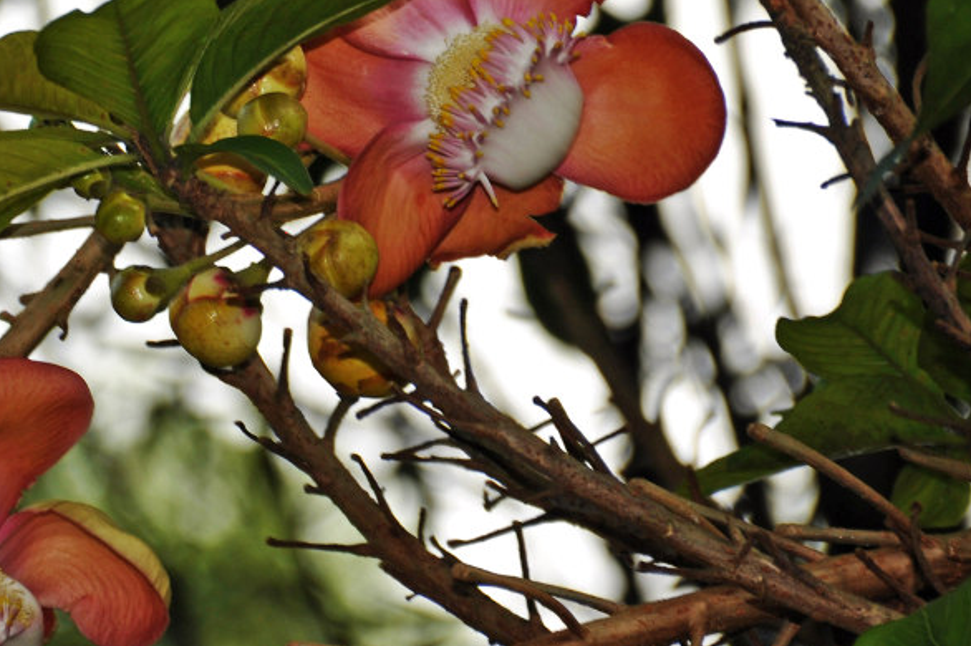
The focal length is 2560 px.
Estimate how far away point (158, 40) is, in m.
0.485
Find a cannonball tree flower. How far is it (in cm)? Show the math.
Location: (497, 70)
Endpoints: (305, 58), (718, 88)
Size in pixels = sqrt((718 - 305)^2 + (88 - 58)^2) = 414 px
Physical size ≈ 9.3 cm
Distance from the camera = focal length * physical size / size in pixels = 2560 * 9.3 / 414 = 57.5 cm
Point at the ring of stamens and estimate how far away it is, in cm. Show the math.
Location: (486, 96)
Endpoints: (434, 189), (539, 15)
Size in pixels = sqrt((539 - 434)^2 + (189 - 15)^2) = 203 px
Physical size ≈ 4.5 cm
Distance from the camera = focal length * physical size / size in pixels = 2560 * 4.5 / 203 = 56.7 cm
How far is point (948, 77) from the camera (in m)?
0.437
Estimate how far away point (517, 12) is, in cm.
58.3
